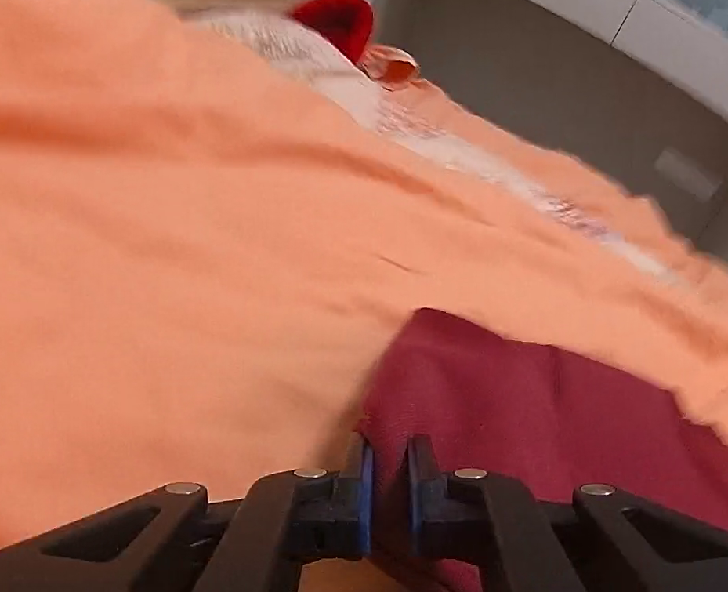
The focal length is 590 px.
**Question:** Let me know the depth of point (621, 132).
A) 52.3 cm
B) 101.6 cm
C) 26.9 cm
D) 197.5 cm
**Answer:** D

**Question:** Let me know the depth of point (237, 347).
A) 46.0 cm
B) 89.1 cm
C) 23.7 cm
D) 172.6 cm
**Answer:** C

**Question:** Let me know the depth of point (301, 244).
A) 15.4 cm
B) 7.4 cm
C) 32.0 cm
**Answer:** C

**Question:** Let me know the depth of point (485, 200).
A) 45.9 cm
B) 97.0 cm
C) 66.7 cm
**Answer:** A

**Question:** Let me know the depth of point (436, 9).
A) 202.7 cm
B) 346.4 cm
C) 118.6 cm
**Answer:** A

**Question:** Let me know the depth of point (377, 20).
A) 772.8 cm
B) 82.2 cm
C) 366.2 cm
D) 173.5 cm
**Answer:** D

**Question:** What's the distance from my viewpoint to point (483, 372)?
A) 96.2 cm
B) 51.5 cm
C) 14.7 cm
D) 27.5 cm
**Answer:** D

